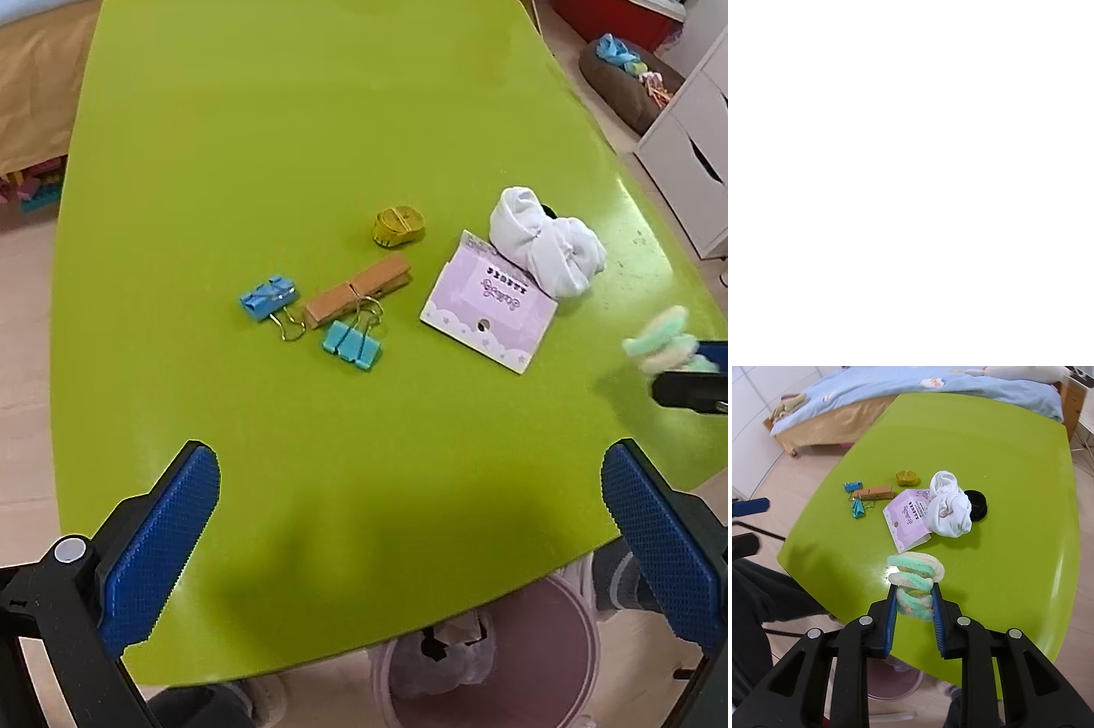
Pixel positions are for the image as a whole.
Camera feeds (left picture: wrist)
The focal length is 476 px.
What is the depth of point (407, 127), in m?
0.328
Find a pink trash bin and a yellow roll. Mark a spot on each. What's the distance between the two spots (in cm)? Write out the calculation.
Pink trash bin: at (487, 669), depth ≈ 45.7 cm
Yellow roll: at (398, 226), depth ≈ 26.2 cm
Gap in the image plane ≈ 48.7 cm
Depth gap = 45.7 − 26.2 = 19.5 cm
Total distance = √(gap in the image plane² + depth gap²) = √(48.7² + 19.5²) = 52.5 cm
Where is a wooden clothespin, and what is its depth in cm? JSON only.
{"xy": [359, 290], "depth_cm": 23.6}
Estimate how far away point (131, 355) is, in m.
0.203
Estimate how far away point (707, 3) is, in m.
1.185
